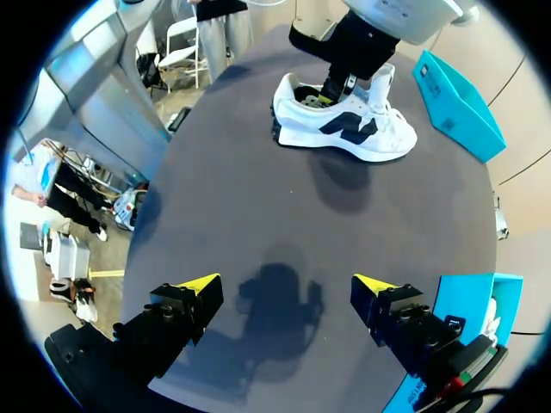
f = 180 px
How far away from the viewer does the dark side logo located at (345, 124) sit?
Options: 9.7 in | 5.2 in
9.7 in

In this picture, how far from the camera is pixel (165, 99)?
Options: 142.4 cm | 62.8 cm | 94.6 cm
142.4 cm

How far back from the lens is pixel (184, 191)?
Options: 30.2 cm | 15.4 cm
30.2 cm

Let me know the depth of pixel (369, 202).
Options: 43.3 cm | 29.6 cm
29.6 cm

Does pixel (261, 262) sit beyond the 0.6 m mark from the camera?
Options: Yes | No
No

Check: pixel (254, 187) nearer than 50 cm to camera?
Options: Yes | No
Yes

